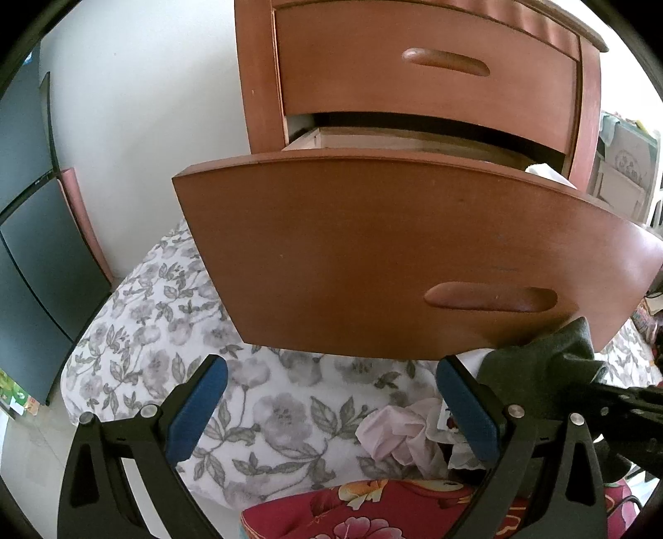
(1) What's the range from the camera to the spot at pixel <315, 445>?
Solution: 0.228 meters.
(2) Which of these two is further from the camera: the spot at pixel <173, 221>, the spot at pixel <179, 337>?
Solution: The spot at pixel <173, 221>.
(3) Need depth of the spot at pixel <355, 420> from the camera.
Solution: 0.247 meters.
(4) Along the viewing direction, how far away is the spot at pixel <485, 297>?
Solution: 0.127 meters.
